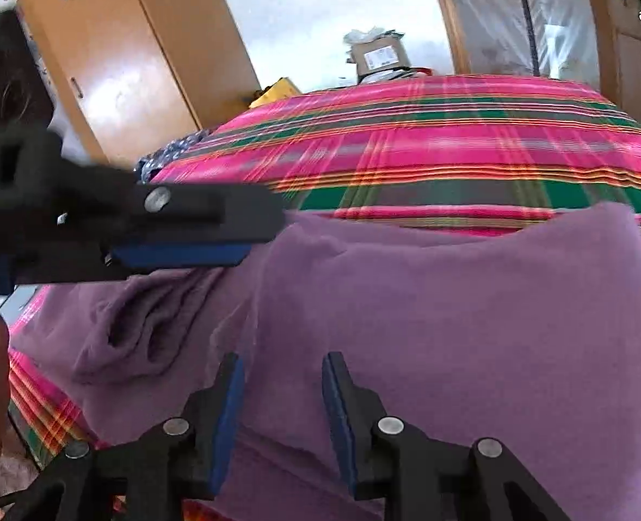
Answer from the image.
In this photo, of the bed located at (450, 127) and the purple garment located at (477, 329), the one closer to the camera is the purple garment.
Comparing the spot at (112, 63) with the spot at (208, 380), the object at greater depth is the spot at (112, 63).
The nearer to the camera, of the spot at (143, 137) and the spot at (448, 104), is the spot at (448, 104).
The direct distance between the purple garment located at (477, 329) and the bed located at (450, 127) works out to 287 millimetres.
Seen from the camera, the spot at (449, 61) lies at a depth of 1186 millimetres.
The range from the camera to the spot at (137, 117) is 1073 millimetres.
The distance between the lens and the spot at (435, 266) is 158 millimetres.
